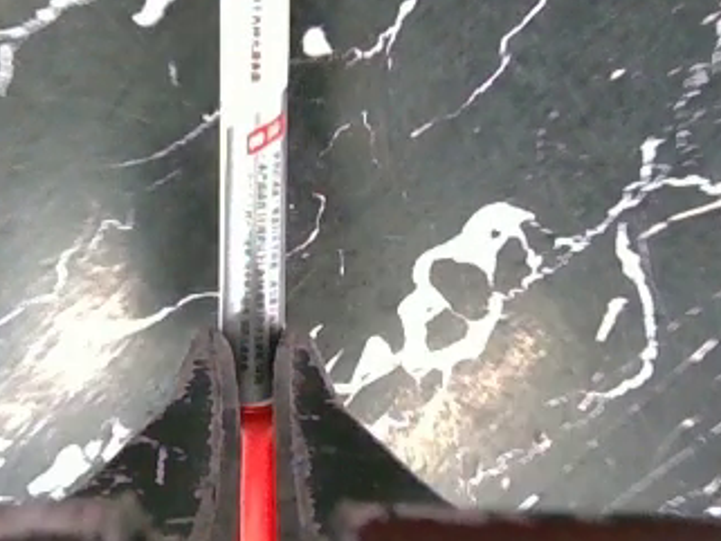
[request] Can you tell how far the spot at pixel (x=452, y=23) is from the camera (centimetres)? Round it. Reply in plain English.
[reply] The spot at pixel (x=452, y=23) has a depth from the camera of 18 centimetres.
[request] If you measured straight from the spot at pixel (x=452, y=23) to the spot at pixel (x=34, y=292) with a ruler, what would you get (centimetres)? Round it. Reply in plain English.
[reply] The direct distance between the spot at pixel (x=452, y=23) and the spot at pixel (x=34, y=292) works out to 10 centimetres.
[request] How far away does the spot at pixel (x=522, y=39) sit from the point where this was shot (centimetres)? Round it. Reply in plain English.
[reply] In camera coordinates, the spot at pixel (x=522, y=39) has a depth of 18 centimetres.
